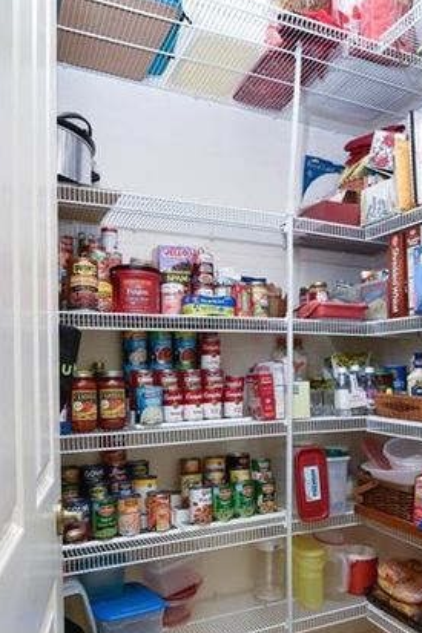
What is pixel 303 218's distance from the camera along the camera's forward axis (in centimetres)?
175

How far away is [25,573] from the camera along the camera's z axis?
1.83ft

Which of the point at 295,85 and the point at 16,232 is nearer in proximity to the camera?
the point at 16,232

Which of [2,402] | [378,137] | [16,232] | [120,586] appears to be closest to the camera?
[2,402]

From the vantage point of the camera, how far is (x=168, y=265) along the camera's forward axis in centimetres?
163

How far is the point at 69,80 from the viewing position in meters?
1.75

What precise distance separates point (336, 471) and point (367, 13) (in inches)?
63.8

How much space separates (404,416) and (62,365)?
114 cm

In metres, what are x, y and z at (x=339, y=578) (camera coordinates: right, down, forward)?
(0.53, 1.09, 1.75)

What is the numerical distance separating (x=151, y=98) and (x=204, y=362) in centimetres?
101

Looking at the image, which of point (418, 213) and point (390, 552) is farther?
point (390, 552)

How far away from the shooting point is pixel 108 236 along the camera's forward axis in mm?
1563

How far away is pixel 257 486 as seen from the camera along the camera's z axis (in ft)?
5.36

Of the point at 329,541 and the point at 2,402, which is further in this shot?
the point at 329,541

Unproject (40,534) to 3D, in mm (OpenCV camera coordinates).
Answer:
(-261, 338, 689)

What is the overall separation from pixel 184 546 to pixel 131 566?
13.0 inches

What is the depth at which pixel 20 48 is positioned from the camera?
660 mm

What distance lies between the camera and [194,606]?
1672 millimetres

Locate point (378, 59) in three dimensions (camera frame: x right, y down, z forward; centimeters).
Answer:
(59, -87, 169)

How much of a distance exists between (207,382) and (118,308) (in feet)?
1.29

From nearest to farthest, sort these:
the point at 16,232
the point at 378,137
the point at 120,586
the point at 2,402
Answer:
the point at 2,402
the point at 16,232
the point at 120,586
the point at 378,137

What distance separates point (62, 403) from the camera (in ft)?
4.54

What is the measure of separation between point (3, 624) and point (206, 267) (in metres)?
1.29
